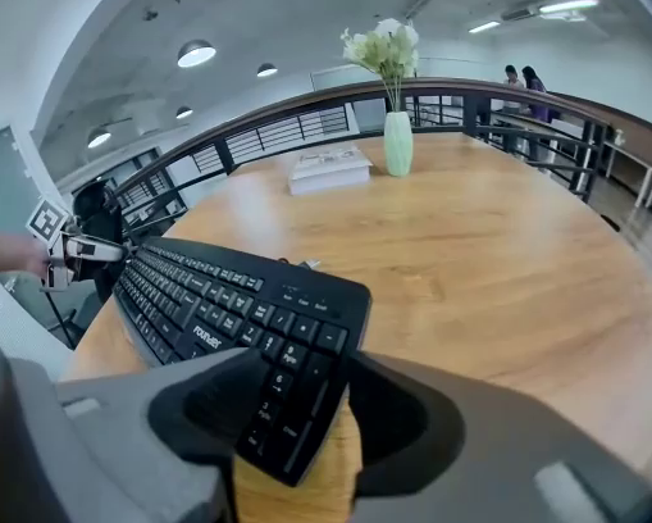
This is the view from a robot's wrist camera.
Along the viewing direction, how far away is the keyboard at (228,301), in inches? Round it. 6 in.
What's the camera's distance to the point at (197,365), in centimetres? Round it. 6 cm.
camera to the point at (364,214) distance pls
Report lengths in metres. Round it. 0.29 m.
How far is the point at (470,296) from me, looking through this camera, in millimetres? 162 mm.
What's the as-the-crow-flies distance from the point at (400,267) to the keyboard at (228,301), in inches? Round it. 7 in.
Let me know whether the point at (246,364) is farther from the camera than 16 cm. No.
